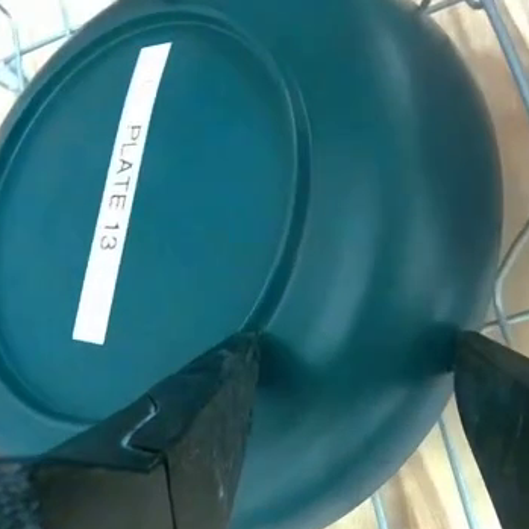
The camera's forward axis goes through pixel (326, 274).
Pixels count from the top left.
What is the vector from the point where the gripper's fingertips close together to the white label? Camera axes: x right, y down, z forward. Unit: meters.
(-0.071, -0.013, 0.023)
